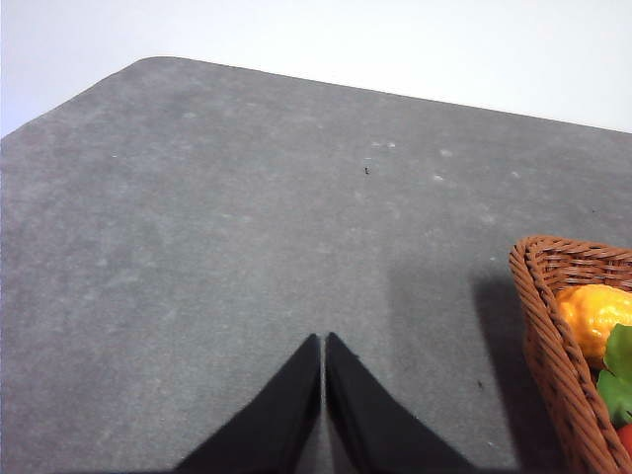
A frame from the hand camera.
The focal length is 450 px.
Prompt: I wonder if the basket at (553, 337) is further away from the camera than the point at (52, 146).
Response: No.

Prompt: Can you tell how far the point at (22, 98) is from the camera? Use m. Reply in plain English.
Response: The estimated depth of the point at (22, 98) from the camera is 0.78 m.

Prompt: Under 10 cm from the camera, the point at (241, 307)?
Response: No.

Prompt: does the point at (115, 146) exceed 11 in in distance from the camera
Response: Yes.

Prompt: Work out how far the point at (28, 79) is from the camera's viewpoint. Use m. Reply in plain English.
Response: The distance from the camera to the point at (28, 79) is 0.76 m.

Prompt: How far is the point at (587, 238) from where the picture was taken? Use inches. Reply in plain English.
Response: The distance from the camera to the point at (587, 238) is 17 in.

